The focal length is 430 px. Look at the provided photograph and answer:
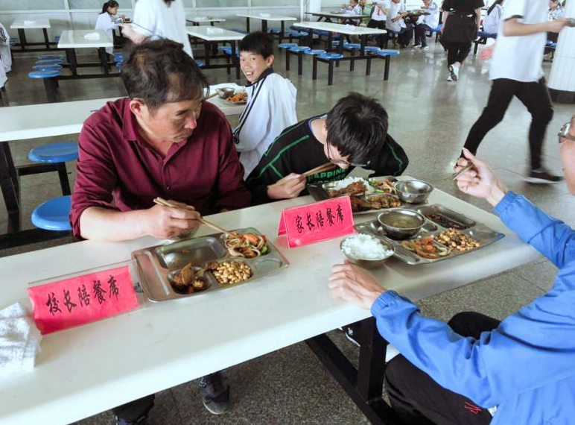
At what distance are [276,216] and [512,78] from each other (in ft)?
8.23

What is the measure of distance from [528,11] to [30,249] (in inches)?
137

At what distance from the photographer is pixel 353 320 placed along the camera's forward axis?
3.22 ft

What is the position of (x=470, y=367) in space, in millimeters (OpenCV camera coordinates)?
(349, 295, 824)

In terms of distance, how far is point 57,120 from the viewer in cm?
243

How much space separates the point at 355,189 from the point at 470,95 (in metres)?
5.59

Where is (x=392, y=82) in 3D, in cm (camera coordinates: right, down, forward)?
(173, -213, 709)

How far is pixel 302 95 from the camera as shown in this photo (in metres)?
6.04

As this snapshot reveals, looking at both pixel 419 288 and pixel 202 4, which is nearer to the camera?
pixel 419 288

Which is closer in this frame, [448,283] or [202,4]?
[448,283]

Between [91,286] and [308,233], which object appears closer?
[91,286]

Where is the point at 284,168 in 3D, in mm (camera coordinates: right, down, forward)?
(-11, -180, 1748)

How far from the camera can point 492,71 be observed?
315cm

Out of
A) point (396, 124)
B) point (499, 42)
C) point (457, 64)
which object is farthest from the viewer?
point (457, 64)

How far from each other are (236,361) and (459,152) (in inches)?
146

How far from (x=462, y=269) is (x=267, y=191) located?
2.53 ft

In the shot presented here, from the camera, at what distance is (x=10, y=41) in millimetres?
7883

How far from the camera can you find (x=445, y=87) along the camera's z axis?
673 cm

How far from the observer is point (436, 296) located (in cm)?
214

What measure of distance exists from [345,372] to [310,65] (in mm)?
7900

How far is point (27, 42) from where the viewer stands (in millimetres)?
8773

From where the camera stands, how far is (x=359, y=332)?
1214mm

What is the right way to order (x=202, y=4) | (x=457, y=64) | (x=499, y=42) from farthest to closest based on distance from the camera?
(x=202, y=4) > (x=457, y=64) > (x=499, y=42)
